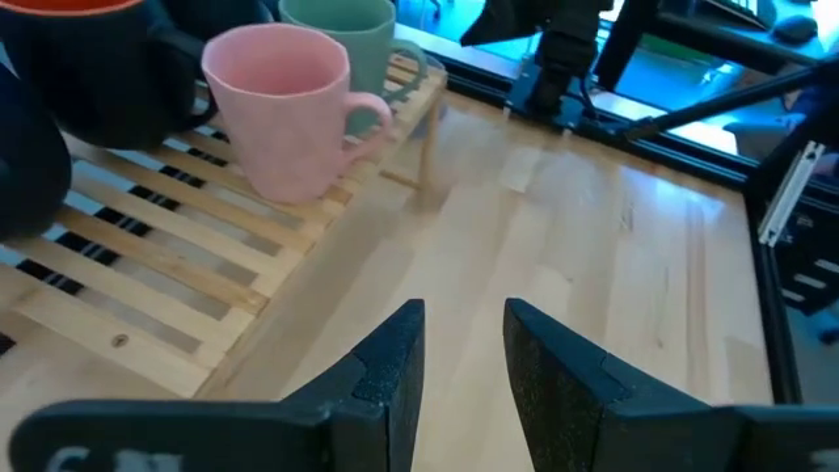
Question: need to line up on the pink mug seen at (283, 112), how much each way
Answer in a sentence.
Answer: 9.3cm left and 4.1cm up should do it.

Question: Tell me the along-axis distance from the gripper's tips to the pink mug seen at (283, 112). Tell me briefly.
Answer: Approximately 16.2cm.

